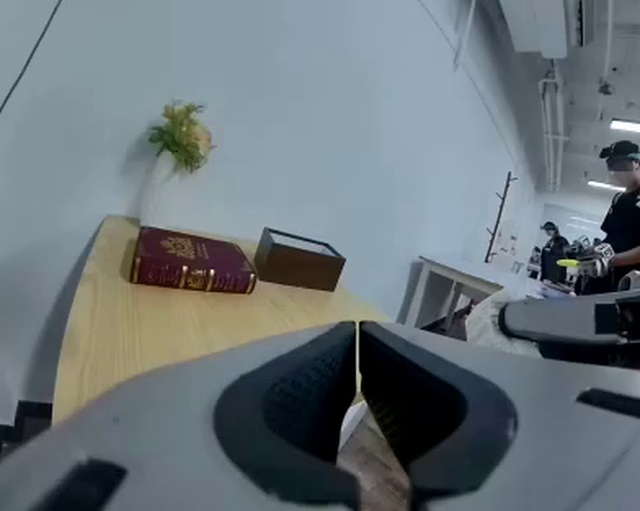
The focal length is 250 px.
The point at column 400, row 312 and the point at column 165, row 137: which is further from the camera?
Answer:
the point at column 400, row 312
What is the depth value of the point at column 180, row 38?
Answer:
~18.3 inches
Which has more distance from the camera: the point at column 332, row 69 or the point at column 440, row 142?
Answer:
the point at column 440, row 142
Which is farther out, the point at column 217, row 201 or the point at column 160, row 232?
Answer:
the point at column 217, row 201
